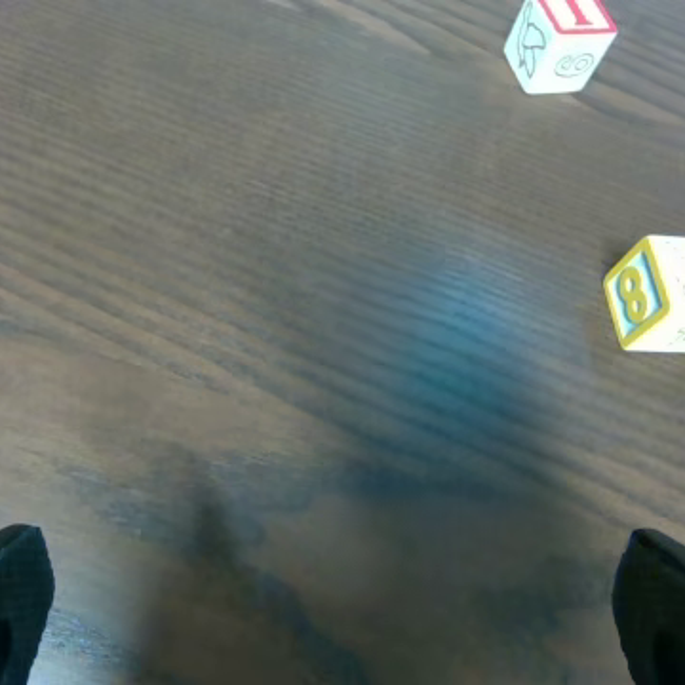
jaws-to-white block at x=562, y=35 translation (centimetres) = right by 9.3, up by 7.5, forward by 20.1
